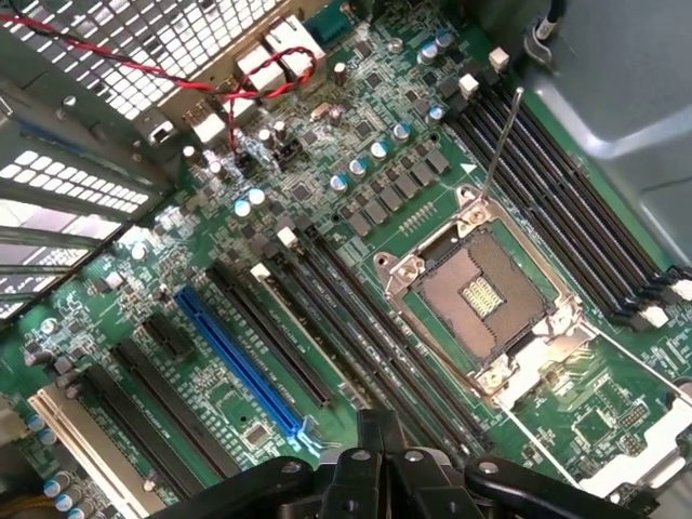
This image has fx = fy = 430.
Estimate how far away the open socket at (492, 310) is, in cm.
21.7
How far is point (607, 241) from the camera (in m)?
0.221
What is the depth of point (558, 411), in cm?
22.4
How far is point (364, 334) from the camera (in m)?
0.215
